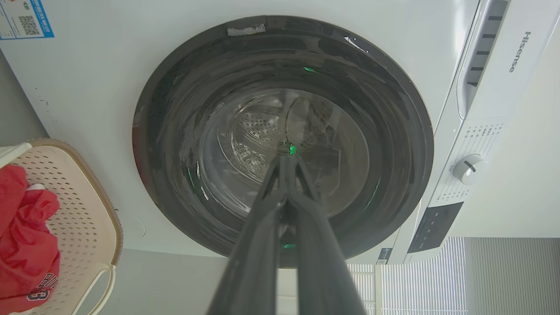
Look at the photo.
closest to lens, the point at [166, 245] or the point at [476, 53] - The point at [476, 53]
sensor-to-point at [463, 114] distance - 373mm
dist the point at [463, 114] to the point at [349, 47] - 231mm
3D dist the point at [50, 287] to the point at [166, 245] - 240mm
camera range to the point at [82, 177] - 443mm
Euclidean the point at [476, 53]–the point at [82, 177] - 665mm
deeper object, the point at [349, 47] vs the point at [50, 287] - The point at [50, 287]
